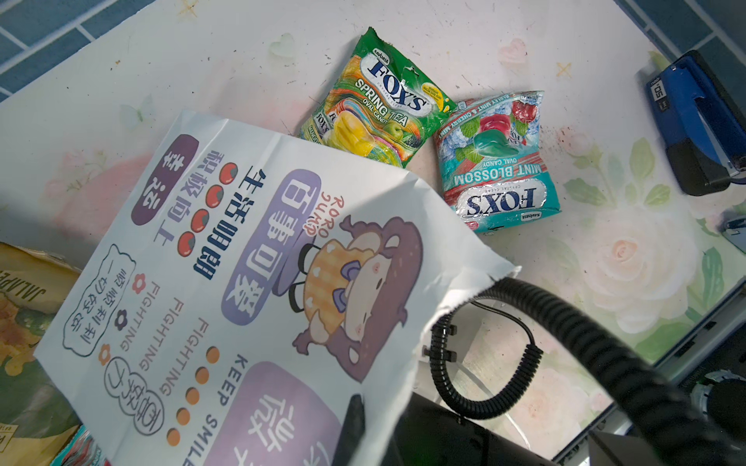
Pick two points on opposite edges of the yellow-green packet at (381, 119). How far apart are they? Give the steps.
Actual size ~ 11.3 cm
Opposite edges: (336, 82), (418, 150)
Size in the image = sqrt((418 - 336)**2 + (150 - 82)**2) = 107 px
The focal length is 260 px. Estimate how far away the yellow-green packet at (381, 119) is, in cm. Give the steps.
Depth = focal length * actual size / size in the image = 260 * 11.3 / 107 = 27.5 cm
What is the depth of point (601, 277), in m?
0.308
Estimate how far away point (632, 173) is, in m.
0.323
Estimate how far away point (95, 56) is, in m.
0.323
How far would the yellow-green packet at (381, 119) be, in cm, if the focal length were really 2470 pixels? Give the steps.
Depth = focal length * actual size / size in the image = 2470 * 11.3 / 107 = 260.9 cm
